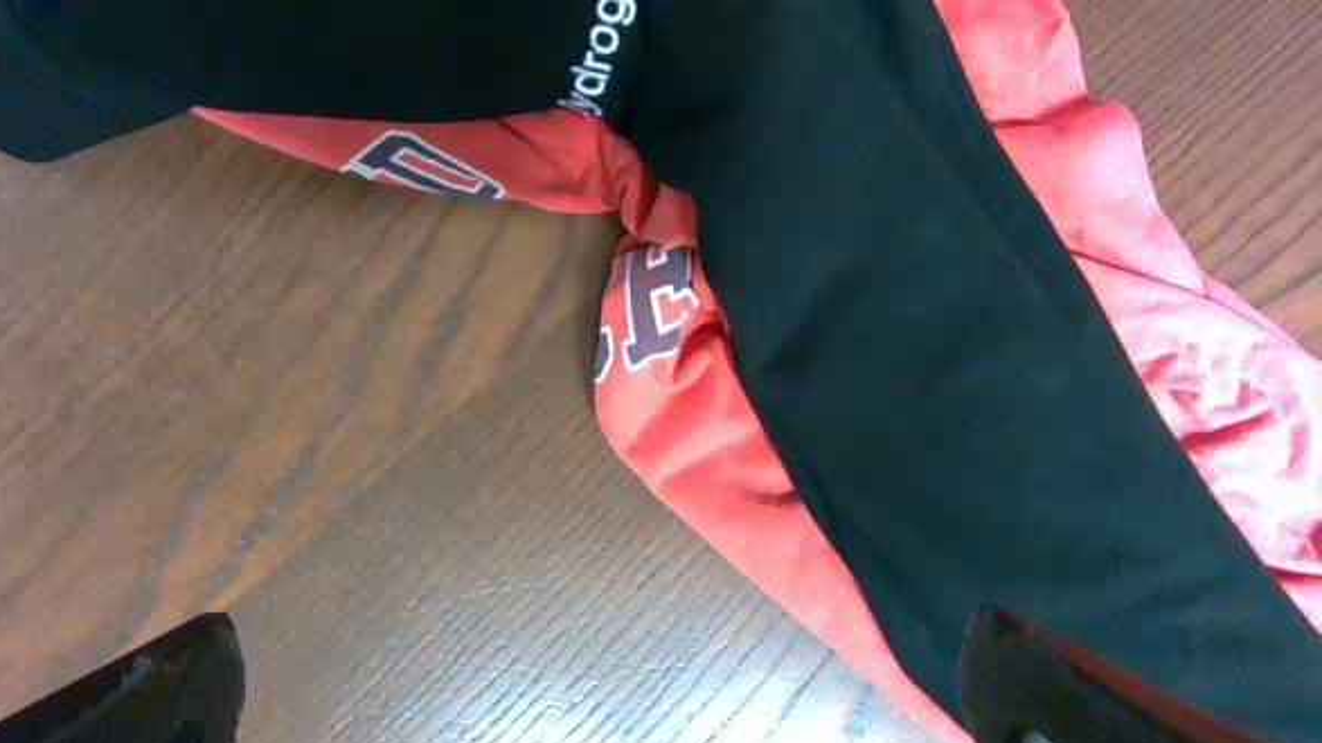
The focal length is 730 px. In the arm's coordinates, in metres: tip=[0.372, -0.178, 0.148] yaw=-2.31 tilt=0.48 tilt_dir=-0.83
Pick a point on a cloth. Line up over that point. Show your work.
Cloth: at (1228, 374)
Where the gripper would land: (576, 527)
Gap right in the picture ≈ 0.225 m
Gap up in the picture ≈ 0.053 m
Picture right, in the arm's axes = (cos(yaw), sin(yaw)) = (cos(-2.31), sin(-2.31)) = (-0.674, -0.739)
Picture up, in the arm's axes = (-sin(yaw), cos(yaw)) = (0.739, -0.674)
Move = gap right · picture right + gap up · picture up = 0.225 · (-0.674, -0.739) + 0.053 · (0.739, -0.674) = (-0.112, -0.202) m
Target = tip + move = (0.372, -0.178) + (-0.112, -0.202) = (0.260, -0.380) m
Distance to move = √((-0.112)² + (-0.202)²) = 0.231 m
Lined up before moving (within 0.02 m)? 0.231 ≥ 0.02, so no
